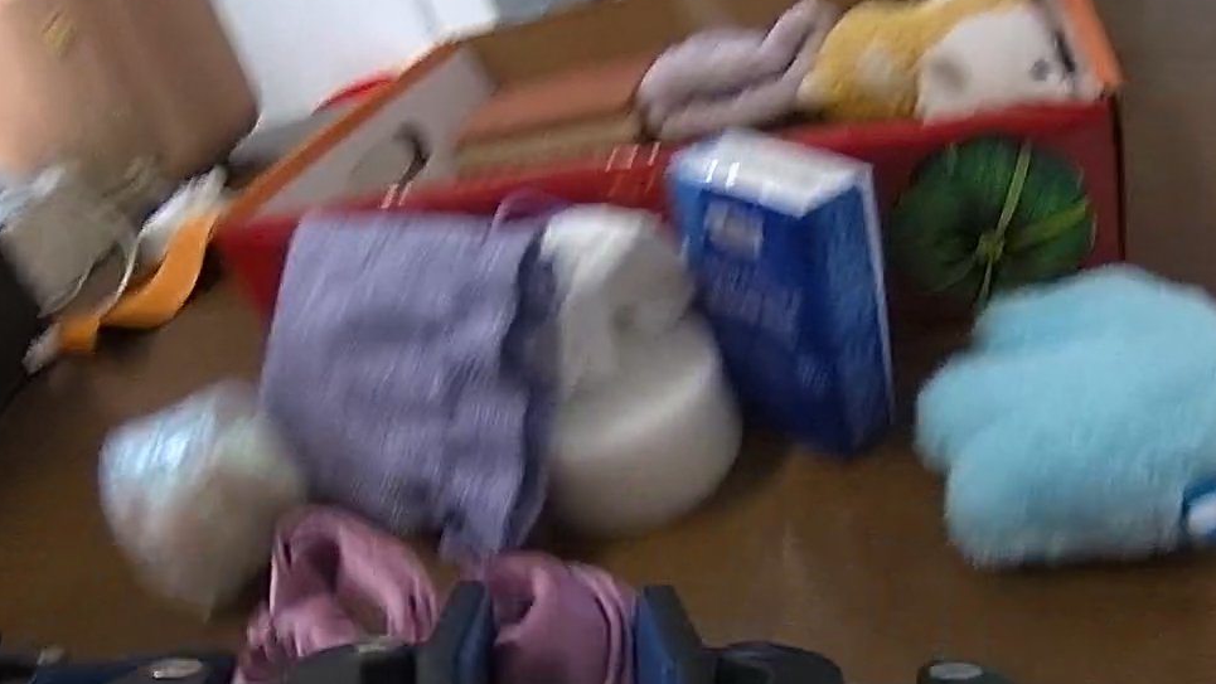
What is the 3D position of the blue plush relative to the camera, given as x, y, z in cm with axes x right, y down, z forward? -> (10.8, 0.6, 16.3)
